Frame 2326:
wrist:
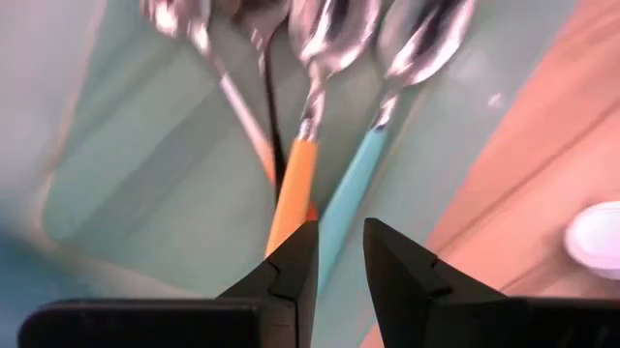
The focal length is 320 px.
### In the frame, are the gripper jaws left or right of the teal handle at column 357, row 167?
left

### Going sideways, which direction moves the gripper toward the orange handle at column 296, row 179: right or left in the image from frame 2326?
left

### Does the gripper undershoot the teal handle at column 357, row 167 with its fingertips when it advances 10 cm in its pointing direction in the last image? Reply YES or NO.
NO

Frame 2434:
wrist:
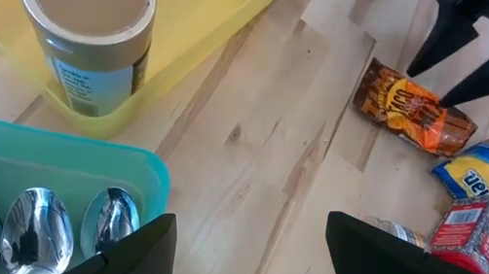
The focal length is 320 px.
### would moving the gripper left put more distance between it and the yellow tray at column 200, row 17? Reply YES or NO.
NO

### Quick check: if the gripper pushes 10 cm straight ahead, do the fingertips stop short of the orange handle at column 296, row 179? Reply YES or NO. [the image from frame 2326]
NO

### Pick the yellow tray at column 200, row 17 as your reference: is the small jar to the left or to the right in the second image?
left

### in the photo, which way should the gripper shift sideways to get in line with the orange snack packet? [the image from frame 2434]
right

